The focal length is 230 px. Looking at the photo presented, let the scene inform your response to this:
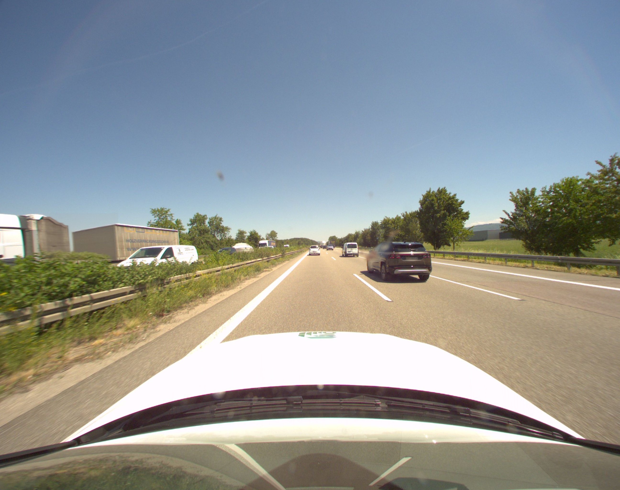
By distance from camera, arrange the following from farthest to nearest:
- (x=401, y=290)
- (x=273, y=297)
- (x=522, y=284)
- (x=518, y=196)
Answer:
(x=518, y=196), (x=522, y=284), (x=401, y=290), (x=273, y=297)

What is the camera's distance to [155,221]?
1597 inches

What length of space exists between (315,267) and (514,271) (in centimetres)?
1124

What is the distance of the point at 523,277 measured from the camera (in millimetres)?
10125

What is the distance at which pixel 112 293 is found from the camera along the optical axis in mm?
4561

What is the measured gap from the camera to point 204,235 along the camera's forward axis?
180ft

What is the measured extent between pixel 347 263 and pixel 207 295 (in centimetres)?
1354

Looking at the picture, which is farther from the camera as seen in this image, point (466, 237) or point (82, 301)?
point (466, 237)

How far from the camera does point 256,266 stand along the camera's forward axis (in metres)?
13.5

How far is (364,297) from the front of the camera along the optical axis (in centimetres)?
671

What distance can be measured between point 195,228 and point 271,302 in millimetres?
53957

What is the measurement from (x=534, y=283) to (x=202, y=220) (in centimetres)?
5887

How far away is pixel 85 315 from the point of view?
11.5ft

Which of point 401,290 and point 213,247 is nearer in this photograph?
point 401,290

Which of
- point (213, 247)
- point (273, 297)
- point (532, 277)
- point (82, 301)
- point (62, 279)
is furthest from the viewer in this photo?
point (213, 247)

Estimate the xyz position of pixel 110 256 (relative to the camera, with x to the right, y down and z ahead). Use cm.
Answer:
(-1564, 99, 1783)

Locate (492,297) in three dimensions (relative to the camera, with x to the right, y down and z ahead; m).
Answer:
(4.93, 1.48, 6.41)

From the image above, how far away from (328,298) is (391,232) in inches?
1976

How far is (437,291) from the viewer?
7368mm

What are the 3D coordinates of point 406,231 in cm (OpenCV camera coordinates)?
(1837, -242, 4613)

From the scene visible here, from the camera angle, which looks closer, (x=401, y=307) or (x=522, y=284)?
(x=401, y=307)

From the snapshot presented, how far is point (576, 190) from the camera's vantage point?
52.9 ft

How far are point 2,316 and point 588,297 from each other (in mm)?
12046
